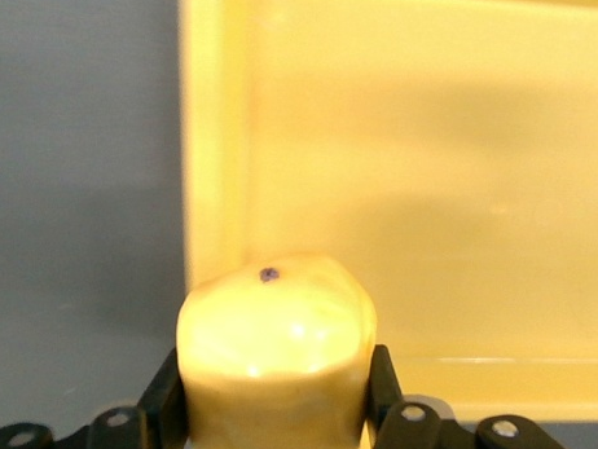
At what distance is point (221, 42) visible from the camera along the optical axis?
0.21 meters

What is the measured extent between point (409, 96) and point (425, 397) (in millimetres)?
184

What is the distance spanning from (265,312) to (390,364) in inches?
1.55

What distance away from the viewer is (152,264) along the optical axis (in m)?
0.29

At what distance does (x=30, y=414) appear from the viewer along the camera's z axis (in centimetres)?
33.2

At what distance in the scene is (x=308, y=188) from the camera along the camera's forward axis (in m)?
0.27

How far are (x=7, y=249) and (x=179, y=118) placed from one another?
0.406 feet

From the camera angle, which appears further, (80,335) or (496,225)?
(80,335)

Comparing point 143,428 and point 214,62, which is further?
point 214,62

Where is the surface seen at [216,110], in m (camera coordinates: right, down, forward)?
(-0.037, -0.051, 0.222)

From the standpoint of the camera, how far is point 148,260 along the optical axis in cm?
28.6

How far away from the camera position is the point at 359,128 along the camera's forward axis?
25.4 cm

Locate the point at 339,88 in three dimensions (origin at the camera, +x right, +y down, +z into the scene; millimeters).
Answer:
(20, -67, 245)

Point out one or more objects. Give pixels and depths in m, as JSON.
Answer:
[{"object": "potato", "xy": [277, 360], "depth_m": 0.131}, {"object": "tray", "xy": [462, 135], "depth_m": 0.259}]

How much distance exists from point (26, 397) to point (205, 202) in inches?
7.71

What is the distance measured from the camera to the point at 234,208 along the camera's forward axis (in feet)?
0.86

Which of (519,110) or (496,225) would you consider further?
(496,225)

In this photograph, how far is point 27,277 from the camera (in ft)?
0.94
